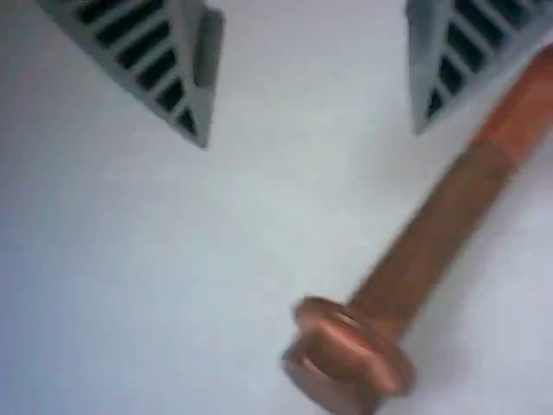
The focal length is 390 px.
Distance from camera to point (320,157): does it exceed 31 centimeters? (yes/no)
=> no
